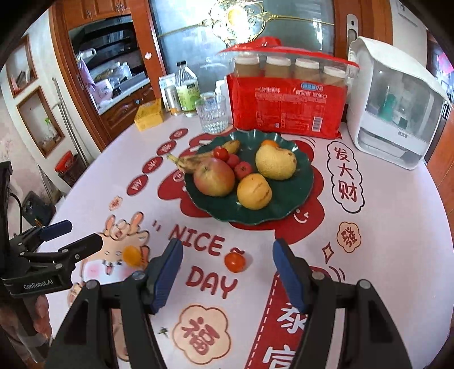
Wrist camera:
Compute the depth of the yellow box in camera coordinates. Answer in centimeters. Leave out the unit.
50.7
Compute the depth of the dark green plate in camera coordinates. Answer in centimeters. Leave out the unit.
26.5
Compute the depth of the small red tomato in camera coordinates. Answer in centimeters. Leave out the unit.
21.2
